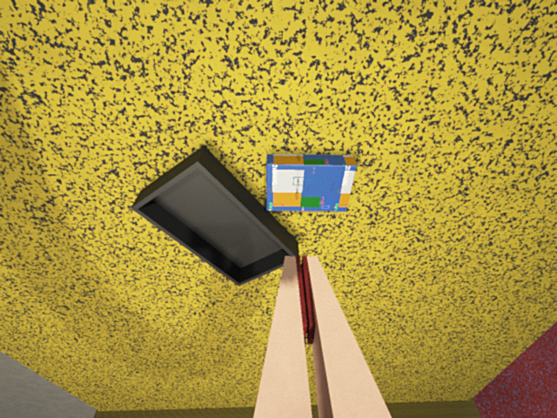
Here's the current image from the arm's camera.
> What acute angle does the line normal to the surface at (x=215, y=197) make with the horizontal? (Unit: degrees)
90
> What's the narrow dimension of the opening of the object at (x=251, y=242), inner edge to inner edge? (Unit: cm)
9.6
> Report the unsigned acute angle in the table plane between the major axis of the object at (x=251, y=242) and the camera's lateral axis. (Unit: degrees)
55
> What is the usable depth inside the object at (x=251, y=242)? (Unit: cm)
2.7
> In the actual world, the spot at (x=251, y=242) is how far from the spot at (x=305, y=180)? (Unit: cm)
13.7
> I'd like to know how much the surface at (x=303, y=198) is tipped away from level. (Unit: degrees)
0
